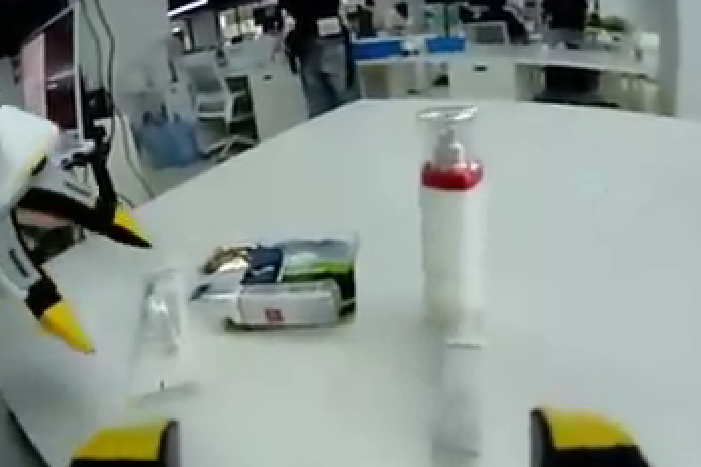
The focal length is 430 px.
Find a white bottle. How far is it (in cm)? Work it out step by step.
Pixel: (453, 233)
Opposite edges: (421, 220), (483, 220)
Span in the image = 483 − 421 = 62 px
Physical span ≈ 4.3 cm
Distance = focal length × physical span ÷ span in the image = 430 × 4.3 ÷ 62 = 29.8 cm
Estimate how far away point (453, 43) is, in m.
2.705
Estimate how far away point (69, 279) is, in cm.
47.2
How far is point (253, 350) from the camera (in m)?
0.327
